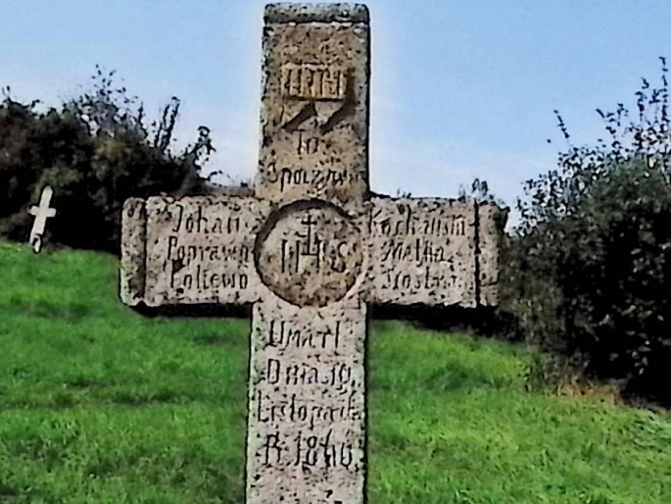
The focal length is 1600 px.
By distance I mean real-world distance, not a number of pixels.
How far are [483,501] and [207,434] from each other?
1.91m

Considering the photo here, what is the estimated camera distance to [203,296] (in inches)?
202

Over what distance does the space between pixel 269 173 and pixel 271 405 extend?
73 cm

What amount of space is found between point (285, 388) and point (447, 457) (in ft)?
15.6

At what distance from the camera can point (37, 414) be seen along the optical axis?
1013cm

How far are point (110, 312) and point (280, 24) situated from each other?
387 inches

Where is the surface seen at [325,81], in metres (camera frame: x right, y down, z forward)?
(-0.03, -0.53, 5.01)

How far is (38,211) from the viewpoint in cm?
1924

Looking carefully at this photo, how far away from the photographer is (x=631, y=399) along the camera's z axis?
1537 centimetres

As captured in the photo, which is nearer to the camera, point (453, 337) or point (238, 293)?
point (238, 293)

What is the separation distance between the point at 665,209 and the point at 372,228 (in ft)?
36.5

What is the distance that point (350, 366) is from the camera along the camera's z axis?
5000 mm

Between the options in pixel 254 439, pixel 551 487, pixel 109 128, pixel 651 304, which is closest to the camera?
pixel 254 439

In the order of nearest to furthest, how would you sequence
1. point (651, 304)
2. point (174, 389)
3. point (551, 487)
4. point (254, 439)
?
point (254, 439), point (551, 487), point (174, 389), point (651, 304)

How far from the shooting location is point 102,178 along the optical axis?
2148cm

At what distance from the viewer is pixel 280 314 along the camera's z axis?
5035 millimetres

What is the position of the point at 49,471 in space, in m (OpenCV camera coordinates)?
(-1.53, 1.17, 8.54)

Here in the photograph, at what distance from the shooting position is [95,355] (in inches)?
490

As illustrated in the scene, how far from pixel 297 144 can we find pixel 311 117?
0.10 metres

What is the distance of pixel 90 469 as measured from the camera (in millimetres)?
8662

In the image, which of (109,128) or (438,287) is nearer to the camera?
(438,287)

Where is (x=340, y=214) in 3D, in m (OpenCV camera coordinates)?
(0.02, -0.12, 5.06)

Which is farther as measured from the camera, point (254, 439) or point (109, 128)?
point (109, 128)
